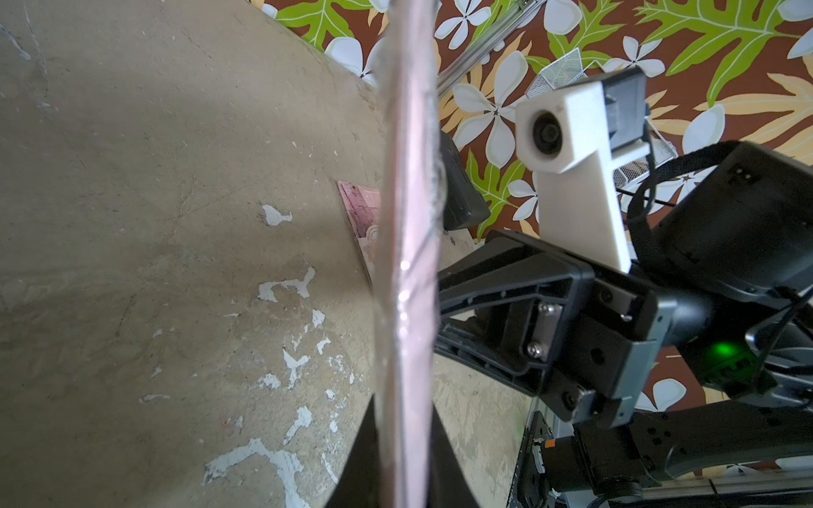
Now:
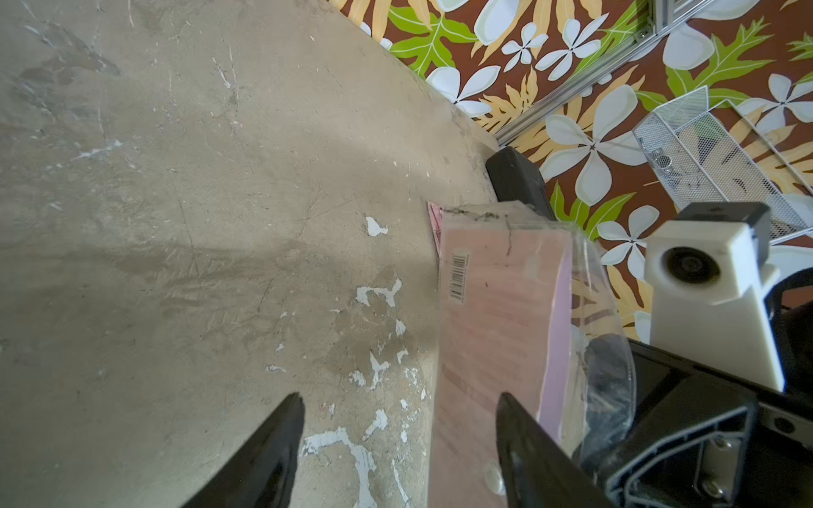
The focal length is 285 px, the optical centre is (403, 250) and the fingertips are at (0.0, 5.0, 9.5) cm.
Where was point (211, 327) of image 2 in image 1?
[41, 370]
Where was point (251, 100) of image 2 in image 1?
[70, 75]
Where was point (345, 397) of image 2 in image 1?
[256, 405]
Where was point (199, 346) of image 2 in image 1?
[22, 398]
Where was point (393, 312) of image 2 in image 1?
[307, 302]
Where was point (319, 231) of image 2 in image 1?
[198, 229]
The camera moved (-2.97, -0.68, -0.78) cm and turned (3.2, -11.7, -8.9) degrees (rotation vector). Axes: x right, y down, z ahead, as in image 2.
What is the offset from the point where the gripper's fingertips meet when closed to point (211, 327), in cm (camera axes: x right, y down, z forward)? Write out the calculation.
Same point in image 1: (41, 370)
Lens distortion: small
With the camera's turn undone = (41, 370) rotated by (-3.2, 11.7, 8.9) degrees = (147, 320)
Shift in x = 147 − 211 = -64 px
Pixels from centre = 147 − 403 = -256 px
Depth = (focal length × move right − pixels from centre × move ahead) ÷ shift = (285 × (-2.97) − (-256) × (-0.78)) ÷ (-64) = (-846.45 − 199.68) ÷ (-64) = -1046.13 ÷ (-64) = 16.3 cm
Right of the camera ≈ -11.0 cm
Down from the camera ≈ 4.2 cm
Offset = (right, down, depth) − fingertips = (-11.0, 4.2, 16.3) − (0.0, 5.0, 9.5) = (-11.0, -0.8, 6.8) cm
Between the fingers? no
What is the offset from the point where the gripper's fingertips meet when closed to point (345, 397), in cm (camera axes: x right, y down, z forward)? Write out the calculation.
Same point in image 1: (256, 405)
Lens distortion: small
With the camera's turn undone = (256, 405) rotated by (-3.2, 11.7, 8.9) degrees = (299, 392)
Shift in x = 299 − 345 = -46 px
Pixels from centre = 299 − 403 = -104 px
Depth = (focal length × move right − pixels from centre × move ahead) ÷ shift = (285 × (-2.97) − (-104) × (-0.78)) ÷ (-46) = (-846.45 − 81.12) ÷ (-46) = -927.57 ÷ (-46) = 20.2 cm
Right of the camera ≈ -4.1 cm
Down from the camera ≈ 9.8 cm
Offset = (right, down, depth) − fingertips = (-4.1, 9.8, 20.2) − (0.0, 5.0, 9.5) = (-4.1, 4.8, 10.7) cm
Between the fingers? no
